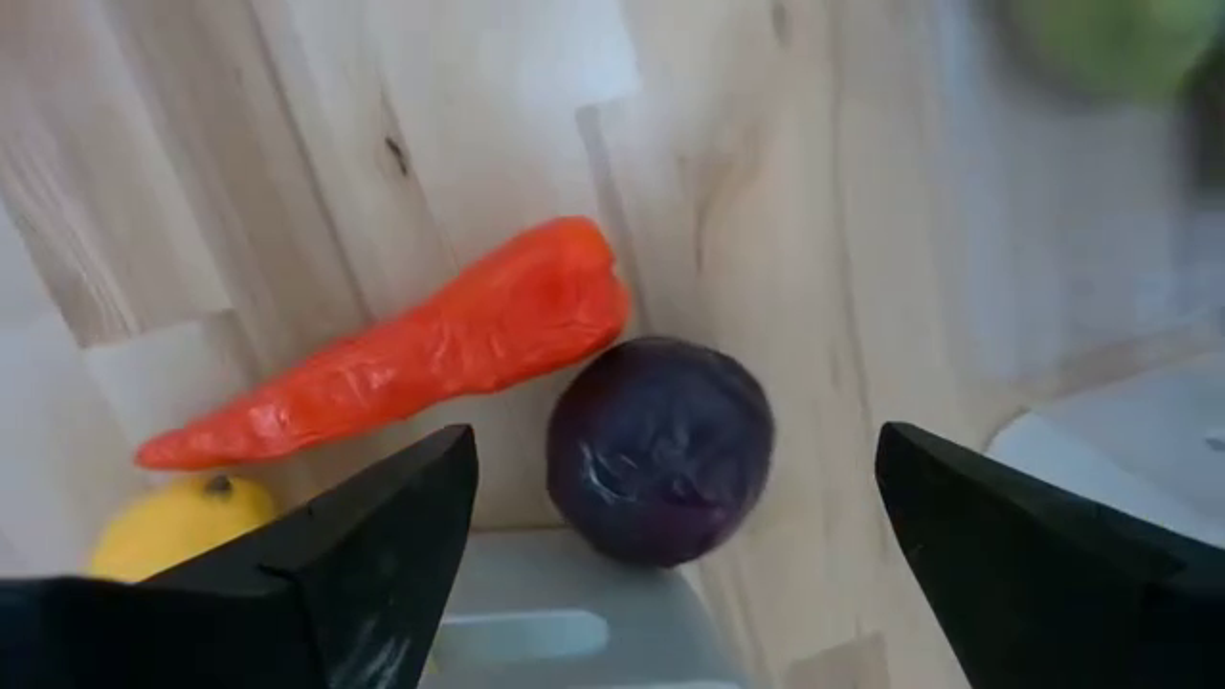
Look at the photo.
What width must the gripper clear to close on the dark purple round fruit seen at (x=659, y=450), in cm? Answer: about 5.8 centimeters
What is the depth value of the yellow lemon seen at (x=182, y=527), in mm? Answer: about 157 millimeters
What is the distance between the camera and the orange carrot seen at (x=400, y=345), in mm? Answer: about 158 millimeters
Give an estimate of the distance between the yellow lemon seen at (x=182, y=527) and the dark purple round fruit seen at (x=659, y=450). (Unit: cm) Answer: about 12.4 centimeters
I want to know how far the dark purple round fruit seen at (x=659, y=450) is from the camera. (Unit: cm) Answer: about 15.1 centimeters
